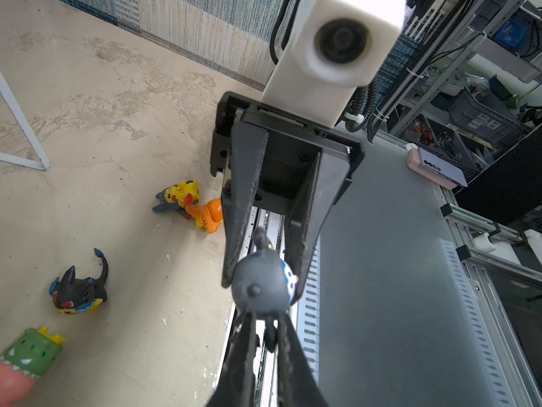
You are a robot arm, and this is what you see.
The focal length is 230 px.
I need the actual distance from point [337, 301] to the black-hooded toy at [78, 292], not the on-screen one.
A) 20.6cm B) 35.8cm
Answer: B
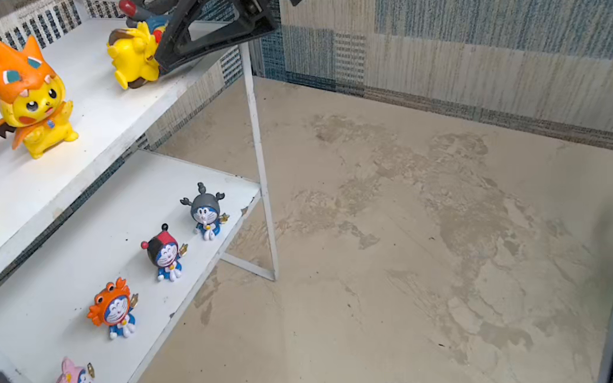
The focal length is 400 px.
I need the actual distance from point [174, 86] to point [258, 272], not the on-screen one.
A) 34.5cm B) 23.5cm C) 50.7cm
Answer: A
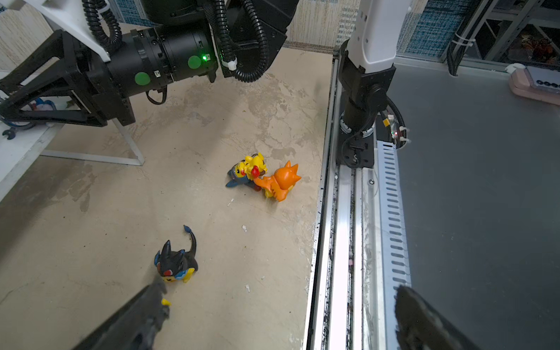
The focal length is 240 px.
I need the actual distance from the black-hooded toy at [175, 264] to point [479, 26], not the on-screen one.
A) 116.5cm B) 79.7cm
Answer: B
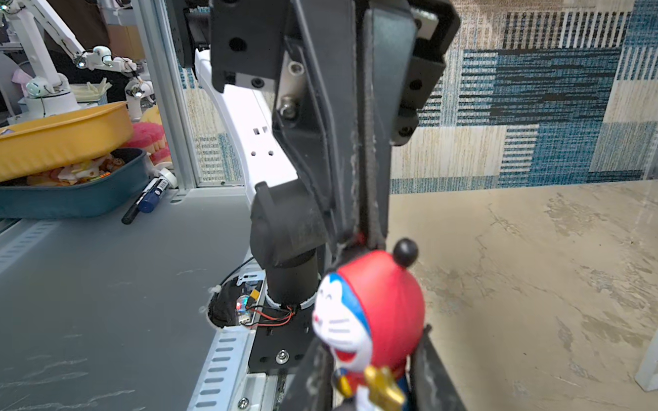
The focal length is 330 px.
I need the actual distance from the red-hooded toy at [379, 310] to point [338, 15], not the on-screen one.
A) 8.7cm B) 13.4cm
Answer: A
